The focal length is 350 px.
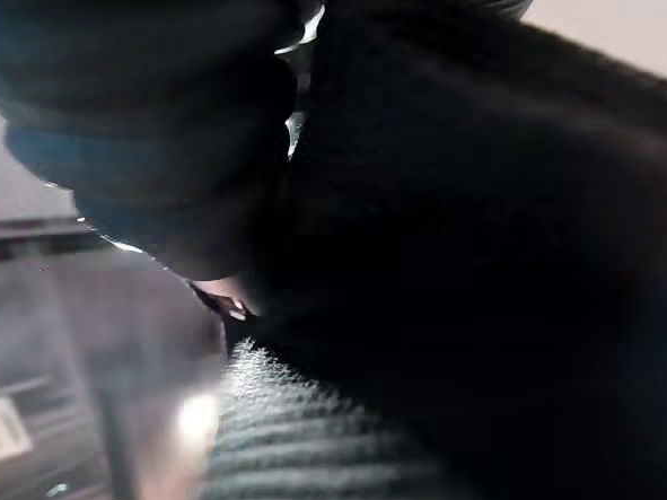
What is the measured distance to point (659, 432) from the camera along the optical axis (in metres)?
0.071

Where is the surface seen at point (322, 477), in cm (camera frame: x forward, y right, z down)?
(7.2, -0.2, 4.8)

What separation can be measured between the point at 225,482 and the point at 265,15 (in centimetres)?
8.8

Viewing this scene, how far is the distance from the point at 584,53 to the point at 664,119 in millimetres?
44

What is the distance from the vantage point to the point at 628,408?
0.264 ft

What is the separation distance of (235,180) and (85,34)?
1.25 inches

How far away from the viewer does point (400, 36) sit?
0.056 meters

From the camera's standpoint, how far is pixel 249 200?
76mm

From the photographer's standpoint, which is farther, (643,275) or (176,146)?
(643,275)

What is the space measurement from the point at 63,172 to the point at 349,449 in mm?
83

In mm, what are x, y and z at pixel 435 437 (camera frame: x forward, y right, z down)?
(81, 23, 43)

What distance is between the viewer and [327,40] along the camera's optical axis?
0.060m

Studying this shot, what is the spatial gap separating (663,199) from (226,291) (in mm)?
122

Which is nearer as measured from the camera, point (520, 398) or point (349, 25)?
point (349, 25)

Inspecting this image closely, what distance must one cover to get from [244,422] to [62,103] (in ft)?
0.274

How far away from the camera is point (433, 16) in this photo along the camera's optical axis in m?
0.054

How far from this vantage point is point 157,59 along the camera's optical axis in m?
0.049

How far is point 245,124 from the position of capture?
63 mm

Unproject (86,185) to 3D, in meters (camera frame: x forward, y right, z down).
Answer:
(0.065, -0.046, -0.012)

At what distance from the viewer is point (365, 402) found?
92 millimetres

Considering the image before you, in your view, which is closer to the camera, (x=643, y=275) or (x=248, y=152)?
(x=248, y=152)
